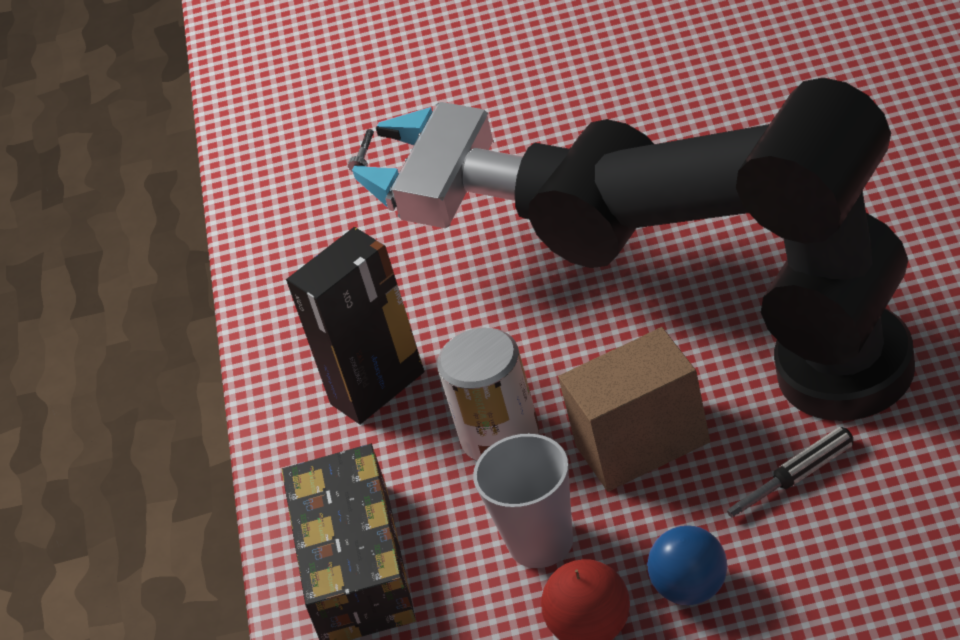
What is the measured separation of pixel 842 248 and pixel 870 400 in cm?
16.6

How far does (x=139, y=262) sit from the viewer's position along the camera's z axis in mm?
3838

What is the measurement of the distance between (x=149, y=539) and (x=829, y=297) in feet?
5.37

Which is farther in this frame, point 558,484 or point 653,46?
point 653,46

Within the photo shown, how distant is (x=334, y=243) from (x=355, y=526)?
0.885 feet

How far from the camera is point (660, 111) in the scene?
96.45 inches

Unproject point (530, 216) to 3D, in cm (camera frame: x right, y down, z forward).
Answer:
(4.7, -9.6, 218.4)

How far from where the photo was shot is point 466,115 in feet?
7.40

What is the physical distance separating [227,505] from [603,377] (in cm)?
145.1

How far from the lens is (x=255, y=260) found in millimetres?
2411

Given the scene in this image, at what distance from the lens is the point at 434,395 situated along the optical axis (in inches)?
87.58

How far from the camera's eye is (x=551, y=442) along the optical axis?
2019mm

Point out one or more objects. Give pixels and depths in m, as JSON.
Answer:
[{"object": "box", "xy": [347, 545], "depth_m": 2.032}]

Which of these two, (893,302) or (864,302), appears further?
(893,302)

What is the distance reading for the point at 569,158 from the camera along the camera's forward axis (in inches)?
85.56

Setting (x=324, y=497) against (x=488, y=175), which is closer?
(x=324, y=497)

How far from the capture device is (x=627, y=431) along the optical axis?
2.06m

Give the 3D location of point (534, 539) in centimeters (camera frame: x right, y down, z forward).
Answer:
(4.7, 18.8, 201.5)
